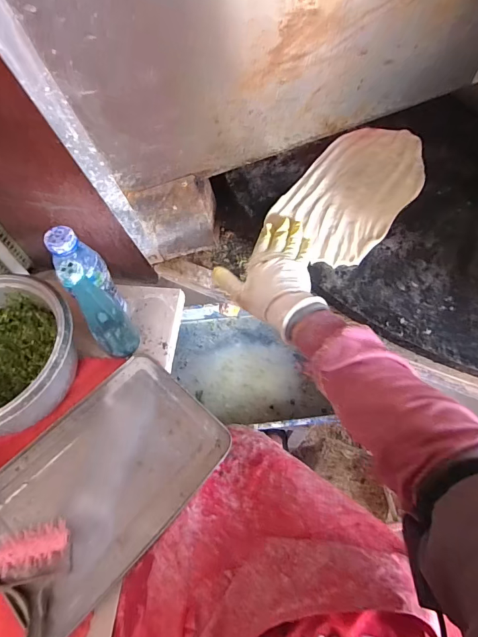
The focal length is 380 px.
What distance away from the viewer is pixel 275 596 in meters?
0.444

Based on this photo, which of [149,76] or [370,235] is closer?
[149,76]

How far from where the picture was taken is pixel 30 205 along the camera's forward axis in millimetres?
1319

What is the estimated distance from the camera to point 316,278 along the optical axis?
1.742 ft

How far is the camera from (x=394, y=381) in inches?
13.59

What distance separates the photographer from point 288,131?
0.454m

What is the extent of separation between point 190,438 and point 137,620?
22.2 cm

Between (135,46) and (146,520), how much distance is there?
1.861 ft

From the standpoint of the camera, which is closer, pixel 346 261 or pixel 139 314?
pixel 346 261

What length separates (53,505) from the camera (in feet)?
1.848

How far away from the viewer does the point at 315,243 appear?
54.4 centimetres

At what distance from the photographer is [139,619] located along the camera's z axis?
1.509 ft

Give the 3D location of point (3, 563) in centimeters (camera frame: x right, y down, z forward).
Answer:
(-29.8, 31.0, 48.4)

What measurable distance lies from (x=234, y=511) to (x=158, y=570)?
136mm

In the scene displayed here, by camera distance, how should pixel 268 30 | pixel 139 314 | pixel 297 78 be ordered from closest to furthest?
1. pixel 268 30
2. pixel 297 78
3. pixel 139 314

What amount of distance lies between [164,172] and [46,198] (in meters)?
1.032

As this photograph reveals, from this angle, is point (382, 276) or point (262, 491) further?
point (262, 491)

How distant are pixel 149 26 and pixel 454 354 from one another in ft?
1.603

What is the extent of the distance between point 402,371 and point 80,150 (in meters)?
0.390

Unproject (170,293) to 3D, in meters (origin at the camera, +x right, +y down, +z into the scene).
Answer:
(-0.133, -0.051, 0.727)

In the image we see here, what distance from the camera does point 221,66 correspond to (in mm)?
354

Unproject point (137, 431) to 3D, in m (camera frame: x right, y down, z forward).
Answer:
(-0.158, 0.174, 0.590)

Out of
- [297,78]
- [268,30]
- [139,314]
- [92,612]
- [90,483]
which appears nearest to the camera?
[268,30]
